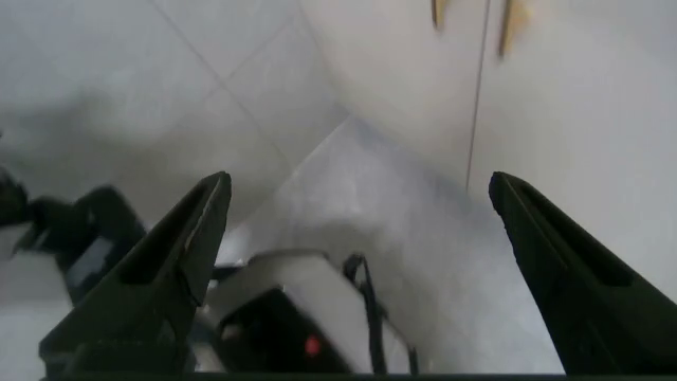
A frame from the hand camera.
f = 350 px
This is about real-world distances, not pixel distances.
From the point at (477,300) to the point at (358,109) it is 0.537 m.
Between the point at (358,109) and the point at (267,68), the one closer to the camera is the point at (267,68).
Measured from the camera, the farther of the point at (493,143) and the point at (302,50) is the point at (302,50).
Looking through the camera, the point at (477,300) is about 0.764 m away.
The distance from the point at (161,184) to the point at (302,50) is 0.438 m.
